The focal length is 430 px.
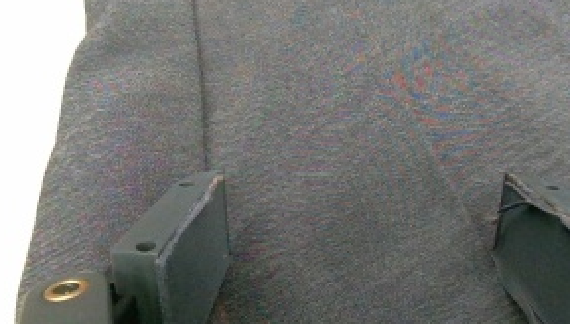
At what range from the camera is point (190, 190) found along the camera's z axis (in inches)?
3.40

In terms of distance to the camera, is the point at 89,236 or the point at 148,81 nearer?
the point at 89,236

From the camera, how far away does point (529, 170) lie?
4.08 inches

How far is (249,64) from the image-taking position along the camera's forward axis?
0.478 feet

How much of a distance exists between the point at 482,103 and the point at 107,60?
12.0 cm

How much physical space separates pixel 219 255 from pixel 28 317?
3.6cm

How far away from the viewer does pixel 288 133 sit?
128 millimetres

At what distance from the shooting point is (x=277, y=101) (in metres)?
0.135

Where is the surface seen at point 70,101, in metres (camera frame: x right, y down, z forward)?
(-0.064, -0.018, 0.135)

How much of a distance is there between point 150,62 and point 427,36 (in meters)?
0.093

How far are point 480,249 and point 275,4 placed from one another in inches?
4.45

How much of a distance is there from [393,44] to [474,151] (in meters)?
0.048

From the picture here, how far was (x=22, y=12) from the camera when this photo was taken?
0.541 feet

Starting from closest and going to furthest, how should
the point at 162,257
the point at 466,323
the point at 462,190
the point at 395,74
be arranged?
the point at 162,257 < the point at 466,323 < the point at 462,190 < the point at 395,74

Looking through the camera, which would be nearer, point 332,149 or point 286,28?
point 332,149

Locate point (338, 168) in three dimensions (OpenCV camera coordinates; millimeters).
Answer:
(15, 2, 120)

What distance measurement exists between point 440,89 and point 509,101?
2.1cm

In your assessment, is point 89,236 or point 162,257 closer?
point 162,257

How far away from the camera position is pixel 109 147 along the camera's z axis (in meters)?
0.111

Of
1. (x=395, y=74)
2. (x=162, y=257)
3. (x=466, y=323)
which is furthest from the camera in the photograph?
(x=395, y=74)

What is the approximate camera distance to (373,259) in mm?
106

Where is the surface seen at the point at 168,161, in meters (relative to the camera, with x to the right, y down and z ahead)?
(-0.029, 0.000, 0.110)

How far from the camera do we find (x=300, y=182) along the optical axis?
0.391 feet
